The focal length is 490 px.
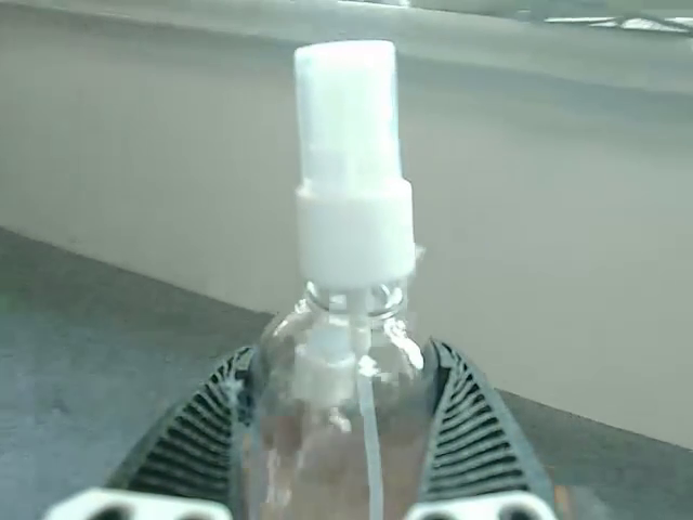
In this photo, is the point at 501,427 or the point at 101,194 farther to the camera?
the point at 101,194

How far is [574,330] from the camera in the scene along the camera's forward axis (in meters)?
0.377

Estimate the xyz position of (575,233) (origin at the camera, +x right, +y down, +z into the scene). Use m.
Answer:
(0.160, -0.020, 0.362)

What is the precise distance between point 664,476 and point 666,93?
0.255m

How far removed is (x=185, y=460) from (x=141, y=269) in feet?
1.502

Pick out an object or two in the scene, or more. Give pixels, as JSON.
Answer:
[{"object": "clear bottle", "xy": [335, 434]}]

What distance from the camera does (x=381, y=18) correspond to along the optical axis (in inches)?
13.69

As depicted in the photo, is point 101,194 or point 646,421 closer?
point 646,421

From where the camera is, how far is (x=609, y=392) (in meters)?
0.378

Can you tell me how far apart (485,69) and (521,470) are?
1.051 ft

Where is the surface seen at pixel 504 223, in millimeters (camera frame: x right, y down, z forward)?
(112, -29, 376)

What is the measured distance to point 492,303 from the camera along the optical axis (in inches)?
15.43

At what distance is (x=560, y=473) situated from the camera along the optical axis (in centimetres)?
31.4

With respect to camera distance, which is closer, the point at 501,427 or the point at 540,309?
the point at 501,427

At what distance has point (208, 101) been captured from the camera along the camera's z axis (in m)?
0.434

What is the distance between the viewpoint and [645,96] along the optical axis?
0.325 m

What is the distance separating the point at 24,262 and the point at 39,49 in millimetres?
212

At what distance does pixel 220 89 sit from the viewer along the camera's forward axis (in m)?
0.427
